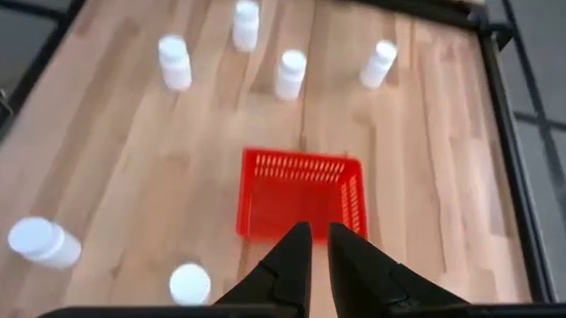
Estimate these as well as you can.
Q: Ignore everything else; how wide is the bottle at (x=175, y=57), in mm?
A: About 38mm
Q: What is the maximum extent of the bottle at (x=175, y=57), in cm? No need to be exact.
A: About 7cm
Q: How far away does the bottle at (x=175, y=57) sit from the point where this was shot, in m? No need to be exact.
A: About 0.44m
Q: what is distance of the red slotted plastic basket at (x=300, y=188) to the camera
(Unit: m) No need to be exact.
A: About 0.46m
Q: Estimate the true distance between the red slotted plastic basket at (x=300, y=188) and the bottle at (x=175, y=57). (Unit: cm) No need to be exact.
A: About 24cm
